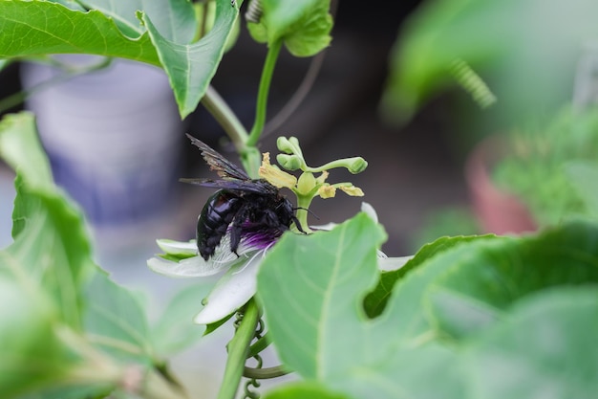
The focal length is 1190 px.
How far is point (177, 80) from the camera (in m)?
0.203
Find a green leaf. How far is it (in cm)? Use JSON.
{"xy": [338, 317], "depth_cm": 18.8}
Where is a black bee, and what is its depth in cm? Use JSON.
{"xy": [238, 206], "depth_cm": 23.9}
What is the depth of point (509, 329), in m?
0.158
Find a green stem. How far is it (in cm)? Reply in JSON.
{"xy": [264, 92], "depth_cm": 24.5}
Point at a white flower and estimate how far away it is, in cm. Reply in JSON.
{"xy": [219, 262], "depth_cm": 23.0}
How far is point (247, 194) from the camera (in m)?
0.237
